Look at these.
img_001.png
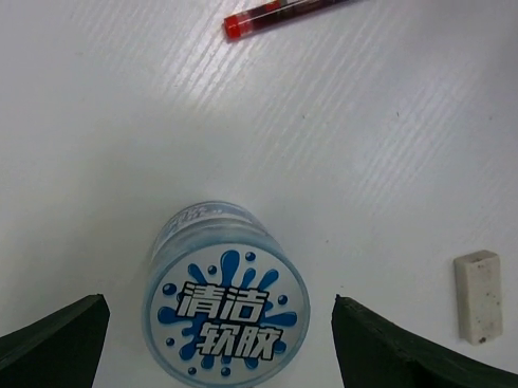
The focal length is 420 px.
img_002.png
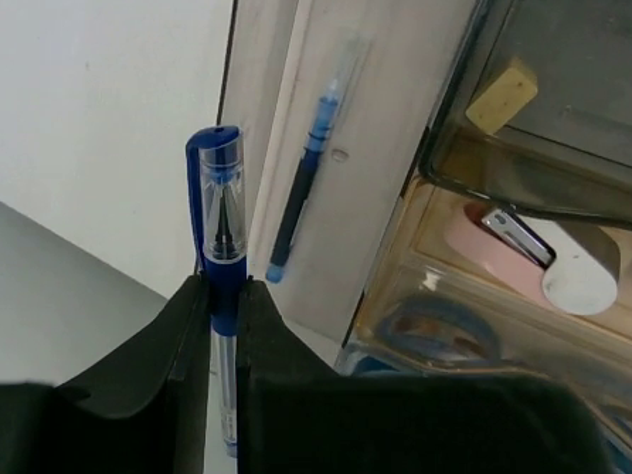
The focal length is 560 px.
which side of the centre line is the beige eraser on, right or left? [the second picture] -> Right.
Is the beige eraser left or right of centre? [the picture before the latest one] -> Right.
